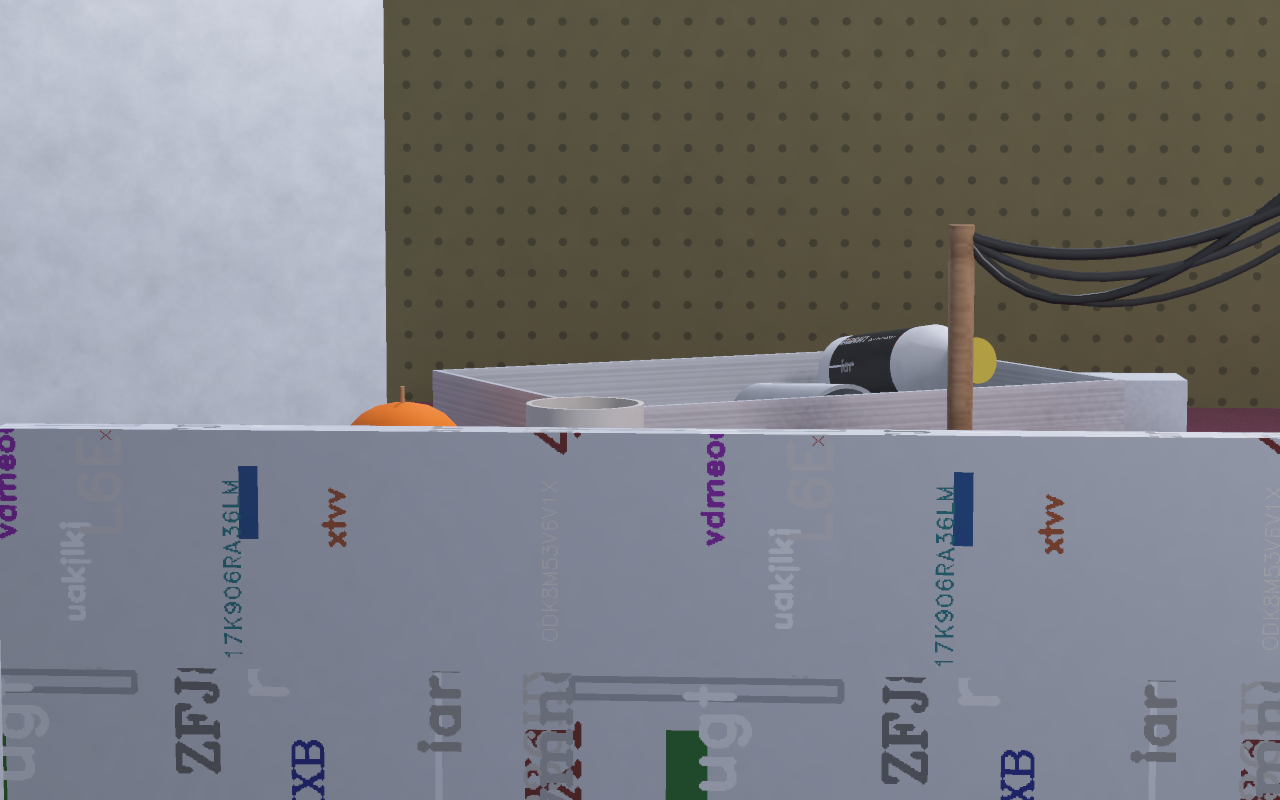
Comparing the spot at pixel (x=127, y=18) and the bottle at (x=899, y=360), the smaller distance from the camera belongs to the bottle at (x=899, y=360).
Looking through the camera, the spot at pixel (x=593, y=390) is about 2.0 m away.
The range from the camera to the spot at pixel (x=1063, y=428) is 1.9 m.
